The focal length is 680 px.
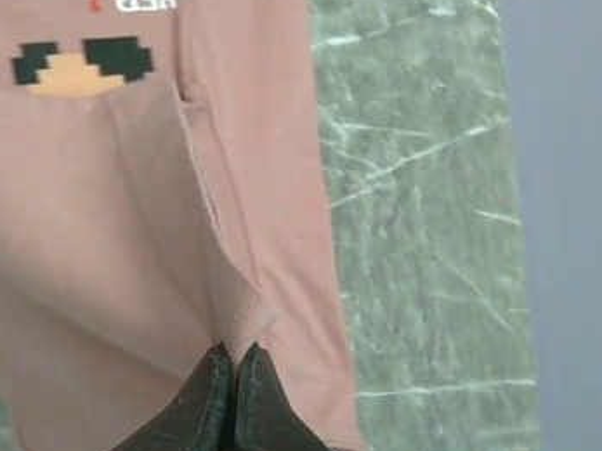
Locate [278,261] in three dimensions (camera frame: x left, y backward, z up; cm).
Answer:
(1.5, -45.1, -2.4)

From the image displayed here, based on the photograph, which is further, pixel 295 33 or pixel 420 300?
pixel 420 300

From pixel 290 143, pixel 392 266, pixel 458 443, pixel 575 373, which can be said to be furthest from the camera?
pixel 575 373

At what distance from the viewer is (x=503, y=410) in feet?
1.998

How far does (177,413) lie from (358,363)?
16.27 inches

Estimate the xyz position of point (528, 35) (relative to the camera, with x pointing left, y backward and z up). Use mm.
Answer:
(-189, -593, 158)

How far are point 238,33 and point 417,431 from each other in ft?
1.082

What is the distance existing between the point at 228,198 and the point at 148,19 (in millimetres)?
114

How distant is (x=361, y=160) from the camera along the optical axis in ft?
1.657

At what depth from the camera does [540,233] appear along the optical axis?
61.3 cm

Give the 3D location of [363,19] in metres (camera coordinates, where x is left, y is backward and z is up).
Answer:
(-0.044, -0.507, 0.147)

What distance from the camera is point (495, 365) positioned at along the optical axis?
1.969 ft

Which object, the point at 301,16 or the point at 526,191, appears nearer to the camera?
the point at 301,16

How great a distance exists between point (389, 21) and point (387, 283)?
19.5 cm

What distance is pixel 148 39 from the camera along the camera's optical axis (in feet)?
1.311

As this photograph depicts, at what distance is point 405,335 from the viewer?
1.744 feet

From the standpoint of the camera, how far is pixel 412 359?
537 millimetres

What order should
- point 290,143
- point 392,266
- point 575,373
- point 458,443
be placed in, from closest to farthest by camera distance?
1. point 290,143
2. point 392,266
3. point 458,443
4. point 575,373

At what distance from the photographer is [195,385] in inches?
4.48

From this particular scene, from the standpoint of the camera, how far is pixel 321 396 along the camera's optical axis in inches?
18.49

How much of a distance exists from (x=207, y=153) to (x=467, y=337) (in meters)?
0.290

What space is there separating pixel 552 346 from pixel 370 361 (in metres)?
0.209

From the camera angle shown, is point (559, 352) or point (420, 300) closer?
point (420, 300)
